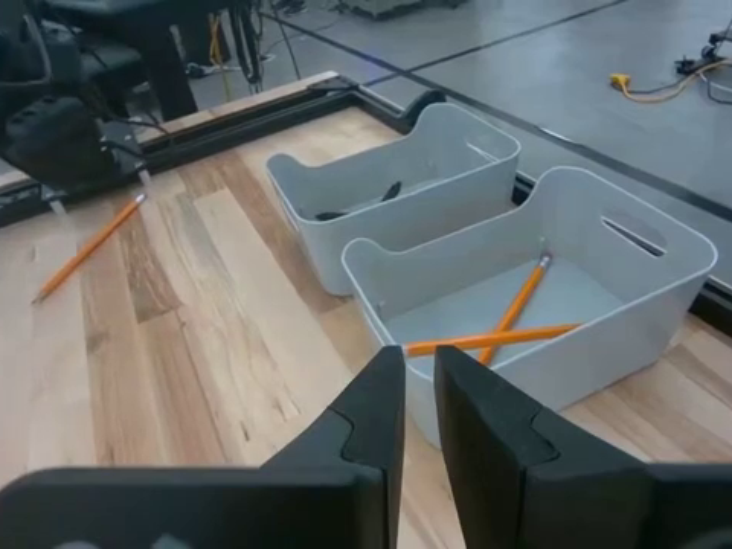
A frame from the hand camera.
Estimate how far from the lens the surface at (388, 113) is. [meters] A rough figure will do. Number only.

0.66

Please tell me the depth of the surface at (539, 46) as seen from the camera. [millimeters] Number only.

3404

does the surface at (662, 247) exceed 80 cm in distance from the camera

No.

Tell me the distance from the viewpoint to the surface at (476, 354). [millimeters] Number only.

346

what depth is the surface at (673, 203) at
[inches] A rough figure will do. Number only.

74

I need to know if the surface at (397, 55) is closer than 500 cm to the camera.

Yes.

